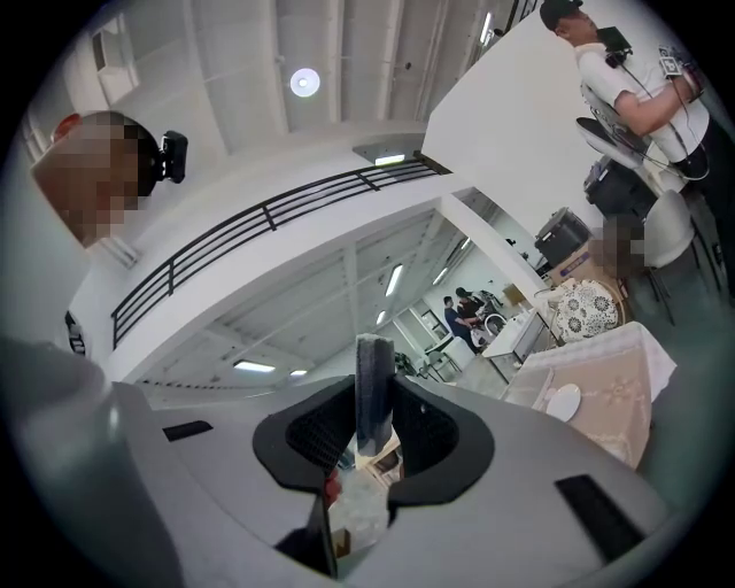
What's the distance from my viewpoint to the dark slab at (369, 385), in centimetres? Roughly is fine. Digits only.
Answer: 8
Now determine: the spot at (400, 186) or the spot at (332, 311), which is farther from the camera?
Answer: spot at (332, 311)
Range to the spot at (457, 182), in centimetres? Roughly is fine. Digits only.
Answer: 232
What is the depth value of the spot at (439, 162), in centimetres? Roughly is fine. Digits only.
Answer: 256
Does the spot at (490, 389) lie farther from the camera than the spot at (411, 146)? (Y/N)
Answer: N.
